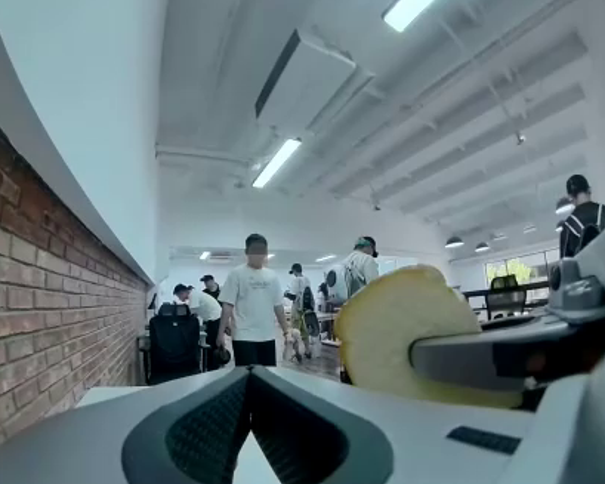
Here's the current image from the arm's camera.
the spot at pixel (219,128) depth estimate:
7.9 ft
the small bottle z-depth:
no small bottle in view
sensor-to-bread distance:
0.5 ft
